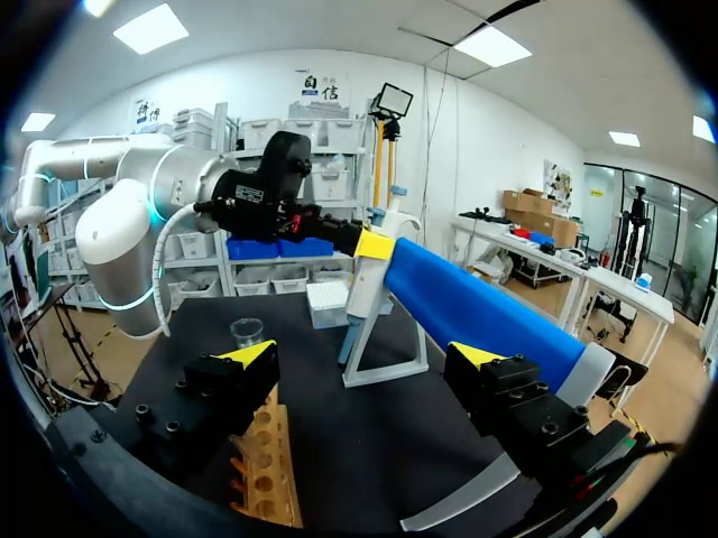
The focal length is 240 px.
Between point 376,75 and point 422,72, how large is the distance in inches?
23.35

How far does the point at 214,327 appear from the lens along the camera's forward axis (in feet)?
1.674

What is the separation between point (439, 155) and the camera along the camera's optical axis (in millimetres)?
2420

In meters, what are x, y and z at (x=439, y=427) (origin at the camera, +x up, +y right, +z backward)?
(-0.258, 0.118, -0.290)

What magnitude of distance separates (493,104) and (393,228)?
11.475ft

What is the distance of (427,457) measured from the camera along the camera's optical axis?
0.239 m

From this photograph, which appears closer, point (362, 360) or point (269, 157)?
point (269, 157)

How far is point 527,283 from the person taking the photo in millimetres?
2691

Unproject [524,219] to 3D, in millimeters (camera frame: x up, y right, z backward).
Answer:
(572, 2125, -2579)

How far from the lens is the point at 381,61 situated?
6.198ft

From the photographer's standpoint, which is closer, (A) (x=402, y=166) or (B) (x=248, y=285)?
(B) (x=248, y=285)

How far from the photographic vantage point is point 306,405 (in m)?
0.335

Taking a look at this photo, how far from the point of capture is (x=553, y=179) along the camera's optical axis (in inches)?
118.66

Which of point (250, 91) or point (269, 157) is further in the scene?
point (250, 91)

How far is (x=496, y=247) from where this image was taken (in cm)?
284.8

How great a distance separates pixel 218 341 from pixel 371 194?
63.29 inches

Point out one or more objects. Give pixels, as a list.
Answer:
- beaker (248, 332)

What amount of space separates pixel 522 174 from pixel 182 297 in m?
4.501
